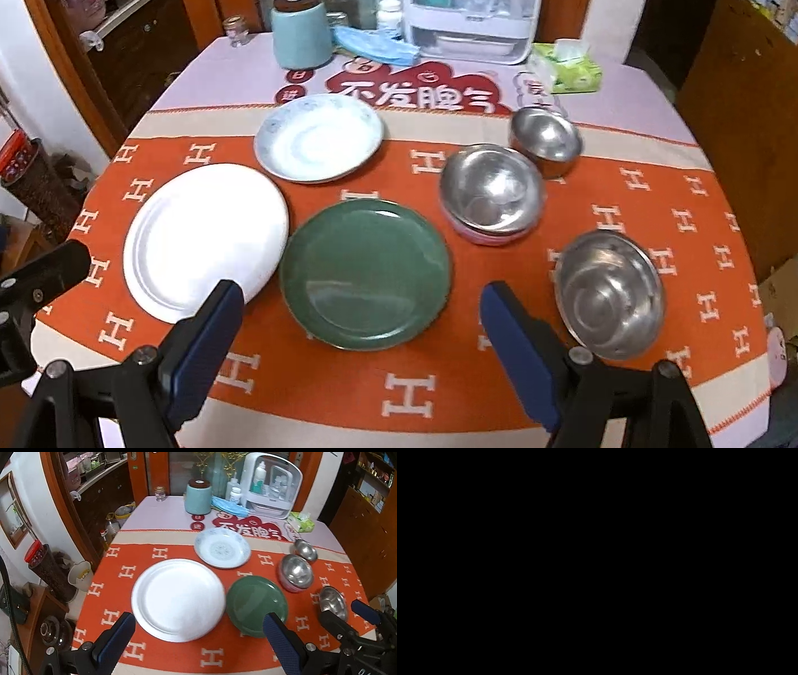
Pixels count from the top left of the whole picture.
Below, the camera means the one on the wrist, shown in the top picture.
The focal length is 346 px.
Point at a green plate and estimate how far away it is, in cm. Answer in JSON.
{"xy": [366, 274], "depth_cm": 36.0}
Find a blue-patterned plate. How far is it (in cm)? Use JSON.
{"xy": [320, 137], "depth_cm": 49.5}
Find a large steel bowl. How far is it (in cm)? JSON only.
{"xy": [609, 292], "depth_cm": 31.5}
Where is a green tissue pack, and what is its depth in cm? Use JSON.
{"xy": [570, 71], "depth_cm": 52.8}
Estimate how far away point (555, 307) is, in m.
0.32
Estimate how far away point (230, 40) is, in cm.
75.7
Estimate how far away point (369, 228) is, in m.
0.39
